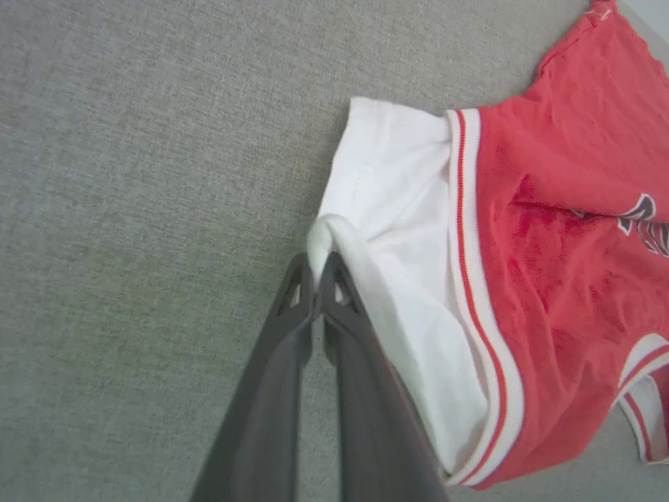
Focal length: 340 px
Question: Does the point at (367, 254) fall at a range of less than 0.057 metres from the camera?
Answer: no

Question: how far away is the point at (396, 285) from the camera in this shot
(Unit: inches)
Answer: Roughly 5.3 inches from the viewpoint.

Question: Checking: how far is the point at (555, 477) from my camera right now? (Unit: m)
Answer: I'd estimate 0.203 metres.

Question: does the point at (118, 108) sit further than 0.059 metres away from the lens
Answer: yes

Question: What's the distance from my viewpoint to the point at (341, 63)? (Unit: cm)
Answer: About 16.3 centimetres from the camera.

